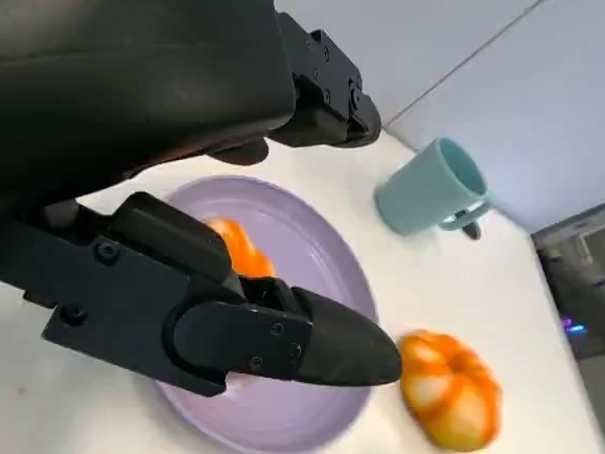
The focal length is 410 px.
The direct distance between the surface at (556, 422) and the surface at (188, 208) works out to 48.6 centimeters.
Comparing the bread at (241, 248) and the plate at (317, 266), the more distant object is the plate.
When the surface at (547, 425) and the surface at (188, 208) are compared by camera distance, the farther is the surface at (547, 425).
